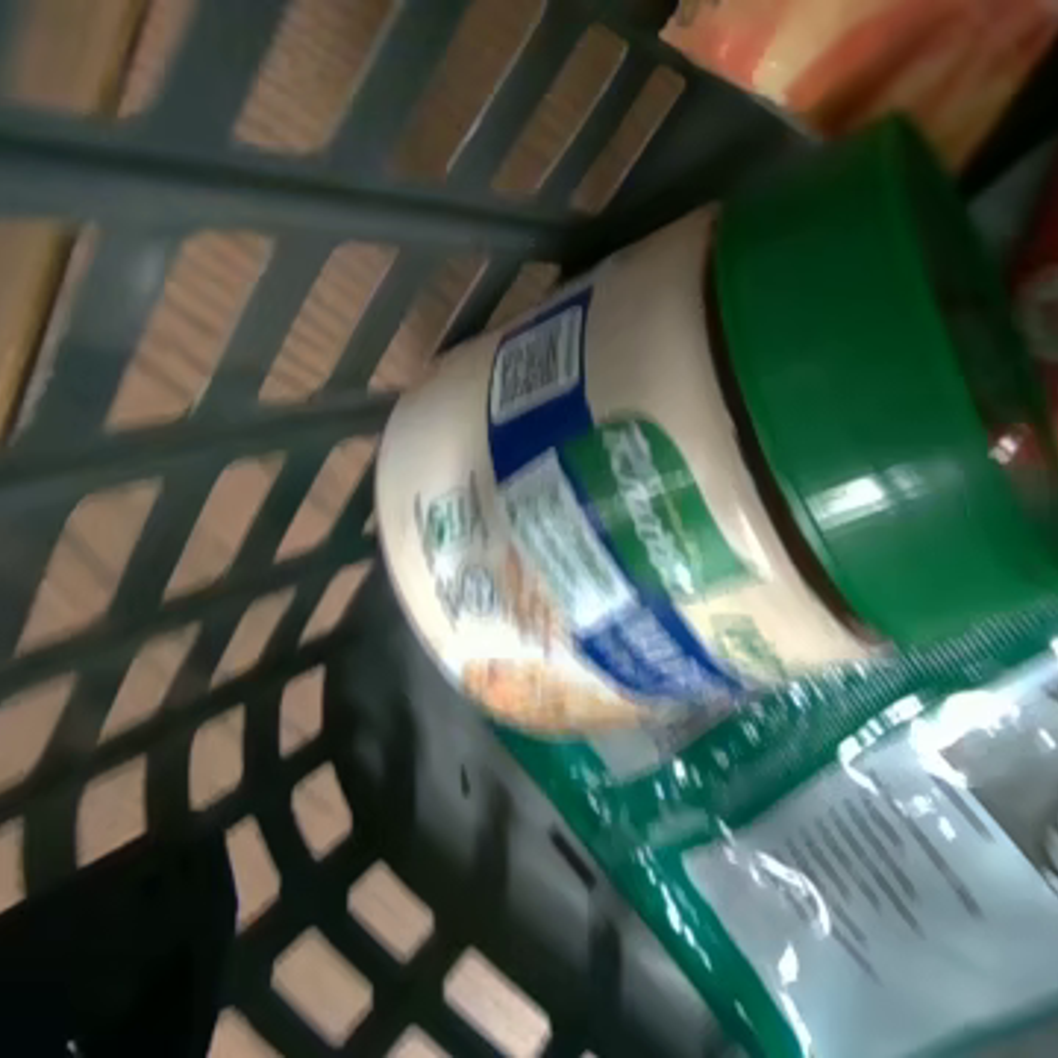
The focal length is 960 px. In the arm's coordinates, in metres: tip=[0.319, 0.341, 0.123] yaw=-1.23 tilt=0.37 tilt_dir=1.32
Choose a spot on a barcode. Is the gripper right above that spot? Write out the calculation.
Barcode: pixel (539, 354)
Where the gripper would land: (720, 715)
Error right in the image ~ -0.026 m
Error up in the image ~ 0.047 m
Image right, in the arm's axes = (cos(yaw), sin(yaw)) = (cos(-1.23), sin(-1.23)) = (0.334, -0.942)
Image up, in the arm's axes = (-sin(yaw), cos(yaw)) = (0.942, 0.334)
Move = error right * image right + error up * image up = -0.026 * (0.334, -0.942) + 0.047 * (0.942, 0.334) = (0.036, 0.040) m
Target = tip + move = (0.319, 0.341) + (0.036, 0.040) = (0.355, 0.381) m
Length of the move = sqrt(0.036**2 + 0.040**2) = 0.054 m
Lined up (within 0.02 m)? 0.054 >= 0.02, so no
